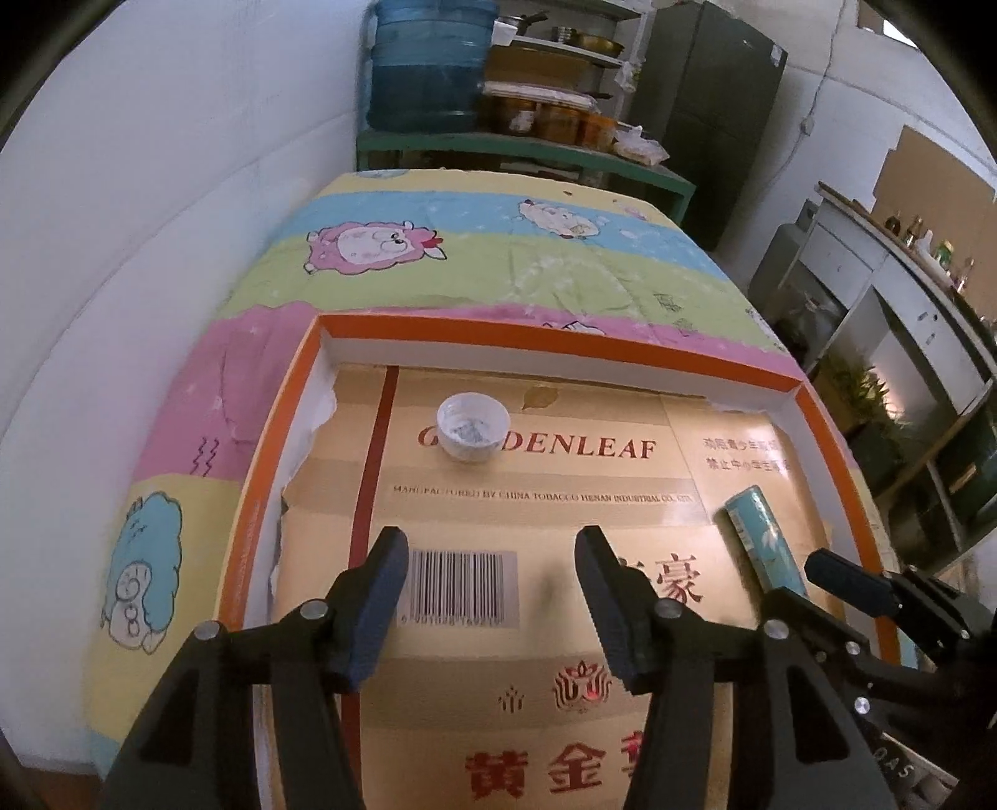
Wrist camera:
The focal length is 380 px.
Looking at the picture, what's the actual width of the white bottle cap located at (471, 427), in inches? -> 1.2 in
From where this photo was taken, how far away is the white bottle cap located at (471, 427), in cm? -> 15.9 cm
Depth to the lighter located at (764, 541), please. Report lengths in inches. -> 5.5 in
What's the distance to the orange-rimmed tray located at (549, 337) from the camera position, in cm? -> 18.0 cm
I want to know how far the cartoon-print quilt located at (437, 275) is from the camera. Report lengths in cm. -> 25.5 cm
